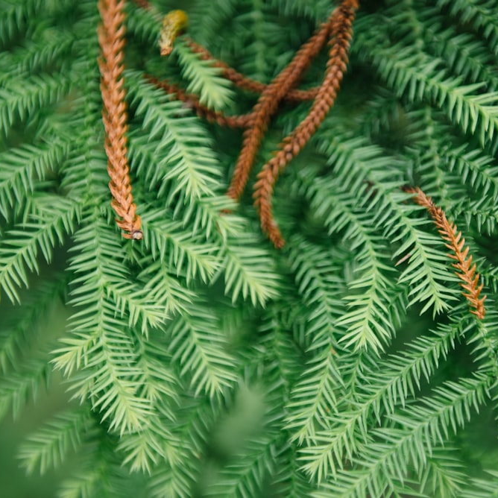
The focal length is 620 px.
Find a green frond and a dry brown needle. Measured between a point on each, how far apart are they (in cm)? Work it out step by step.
Green frond: at (375, 402), depth: about 26.0 cm
Dry brown needle: at (458, 253), depth: about 26.7 cm
Gap across the image: about 7.2 cm
Depth gap = 26.7 - 26.0 = 0.7 cm
Total distance = sqrt(gap across the image^2 + depth gap^2) = sqrt(7.2^2 + 0.7^2) = 7.2 cm
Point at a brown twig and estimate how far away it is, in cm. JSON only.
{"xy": [272, 104], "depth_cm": 29.4}
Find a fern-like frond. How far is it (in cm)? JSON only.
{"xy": [56, 441], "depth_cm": 28.1}
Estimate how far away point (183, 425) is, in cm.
28.4
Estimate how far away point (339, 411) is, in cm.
26.6
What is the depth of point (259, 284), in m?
0.255
